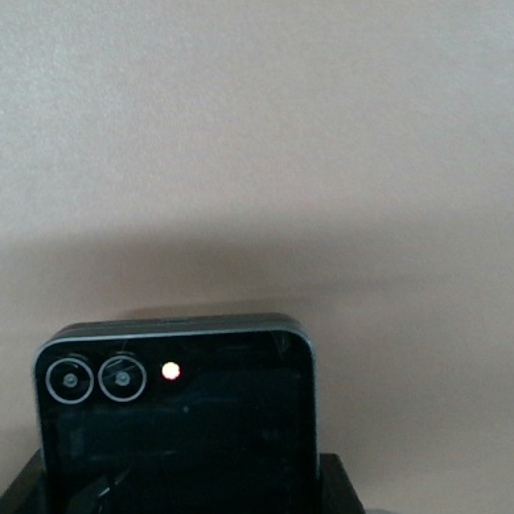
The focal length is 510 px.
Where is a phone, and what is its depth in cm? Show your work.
Pixel: (179, 420)
Edge pixels: (44, 461), (316, 449)
Size in the image = sqrt((316 - 44)^2 + (461 - 449)^2) = 272 px
True size ≈ 7.5 cm
Depth = focal length * true size / size in the image = 510 * 7.5 / 272 = 14.1 cm
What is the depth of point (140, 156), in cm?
18.1
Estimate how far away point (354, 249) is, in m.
0.188
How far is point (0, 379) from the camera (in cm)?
18.6
